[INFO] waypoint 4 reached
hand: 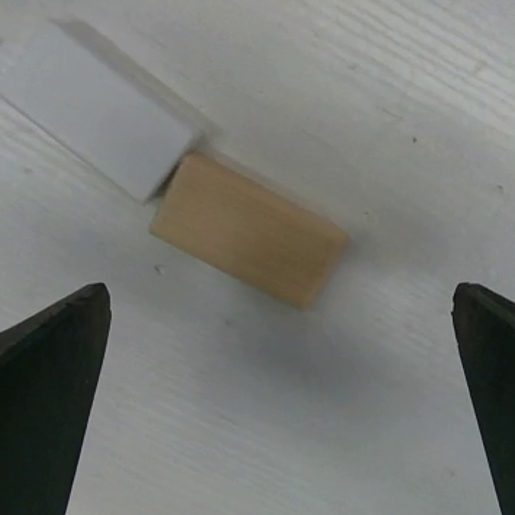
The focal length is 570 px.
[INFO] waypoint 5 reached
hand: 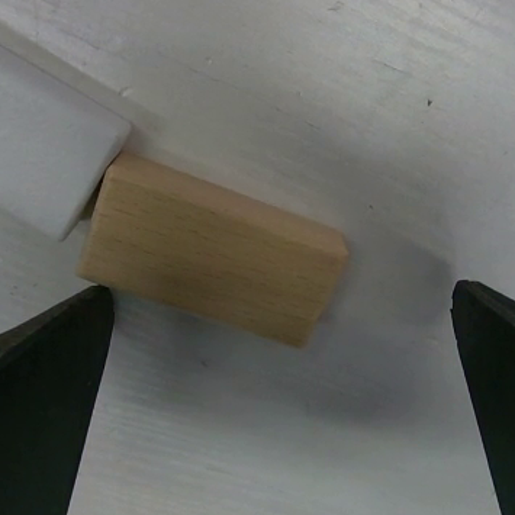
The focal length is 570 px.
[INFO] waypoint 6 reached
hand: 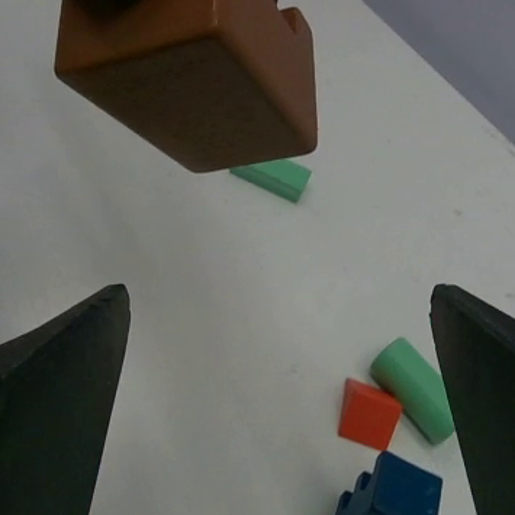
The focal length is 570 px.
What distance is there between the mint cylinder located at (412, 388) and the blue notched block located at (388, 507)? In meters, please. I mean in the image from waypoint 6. approx. 0.097 m
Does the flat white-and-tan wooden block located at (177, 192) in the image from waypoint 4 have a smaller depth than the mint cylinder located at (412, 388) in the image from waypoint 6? yes
